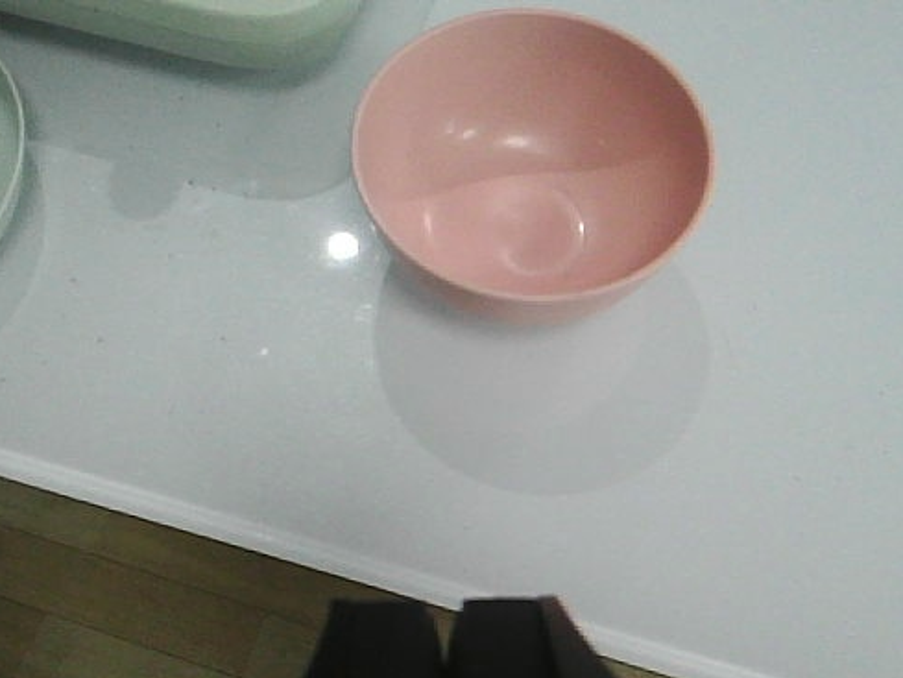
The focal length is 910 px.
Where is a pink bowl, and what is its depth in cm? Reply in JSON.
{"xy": [534, 152], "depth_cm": 38.7}
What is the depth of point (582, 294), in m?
0.30
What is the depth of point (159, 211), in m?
0.39
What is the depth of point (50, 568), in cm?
112.0
